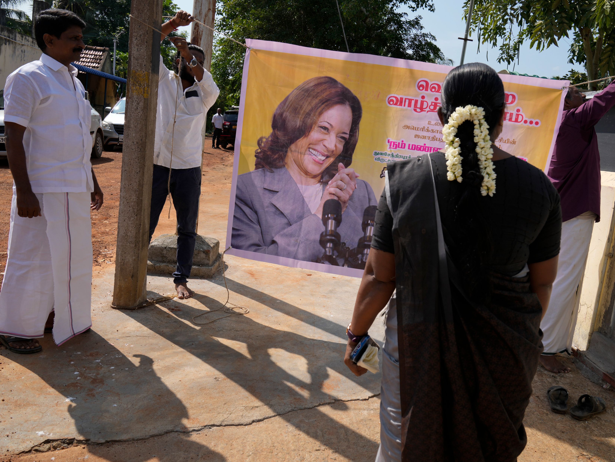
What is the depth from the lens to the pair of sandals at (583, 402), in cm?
301.4
